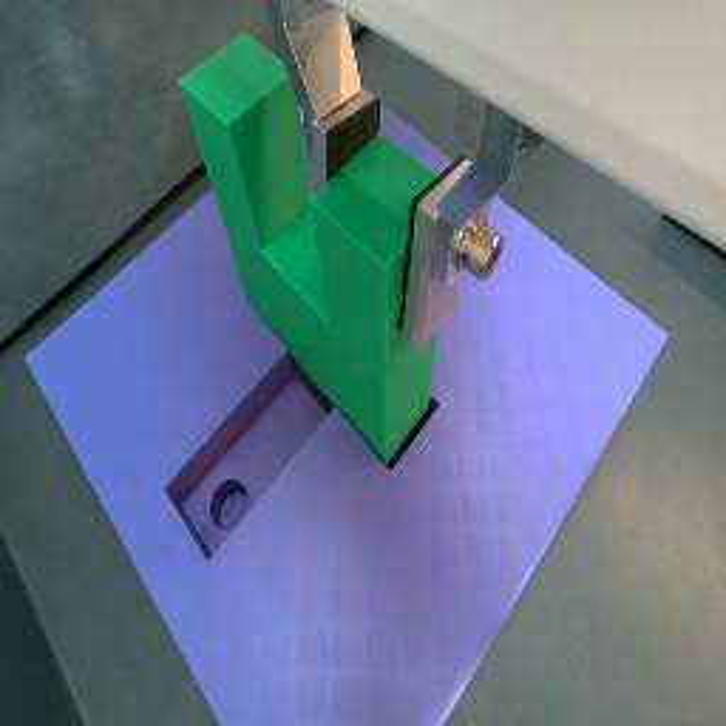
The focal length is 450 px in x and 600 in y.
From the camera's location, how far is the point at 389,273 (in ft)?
0.397

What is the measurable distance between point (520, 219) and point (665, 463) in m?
0.130

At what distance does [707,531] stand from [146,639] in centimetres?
29.4

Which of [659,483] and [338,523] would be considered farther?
[659,483]

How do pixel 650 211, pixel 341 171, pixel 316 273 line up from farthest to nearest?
pixel 650 211 > pixel 316 273 > pixel 341 171

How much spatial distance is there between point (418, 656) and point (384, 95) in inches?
12.88

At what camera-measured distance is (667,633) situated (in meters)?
0.214

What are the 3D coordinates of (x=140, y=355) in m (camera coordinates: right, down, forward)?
(-0.109, -0.004, 0.225)

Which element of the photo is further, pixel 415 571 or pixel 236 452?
pixel 236 452

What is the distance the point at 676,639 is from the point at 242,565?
0.681ft

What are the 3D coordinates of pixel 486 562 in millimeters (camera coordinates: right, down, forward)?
(54, 60, 180)

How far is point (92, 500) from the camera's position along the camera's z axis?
25.3 cm

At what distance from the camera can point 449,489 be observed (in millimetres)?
191

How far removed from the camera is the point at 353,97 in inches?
5.32

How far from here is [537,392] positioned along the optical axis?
0.676 ft

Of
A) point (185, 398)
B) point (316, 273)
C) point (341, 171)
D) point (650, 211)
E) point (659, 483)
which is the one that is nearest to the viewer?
point (341, 171)

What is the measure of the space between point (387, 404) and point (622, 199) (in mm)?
257

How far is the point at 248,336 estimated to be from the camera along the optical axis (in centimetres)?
22.6

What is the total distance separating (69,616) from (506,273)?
10.46 inches

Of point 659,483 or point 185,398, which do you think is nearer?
point 185,398

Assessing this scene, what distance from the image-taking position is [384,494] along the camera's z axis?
0.630ft

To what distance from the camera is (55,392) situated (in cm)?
21.9

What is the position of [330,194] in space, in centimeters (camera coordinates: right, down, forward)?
(-0.7, -3.8, 13.1)
